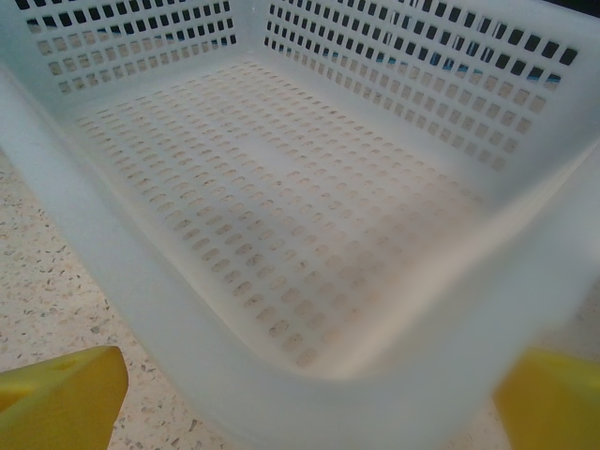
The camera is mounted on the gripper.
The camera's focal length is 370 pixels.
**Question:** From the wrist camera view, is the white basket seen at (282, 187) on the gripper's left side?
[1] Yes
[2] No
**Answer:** 1

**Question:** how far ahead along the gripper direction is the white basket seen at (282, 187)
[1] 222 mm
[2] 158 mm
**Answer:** 2

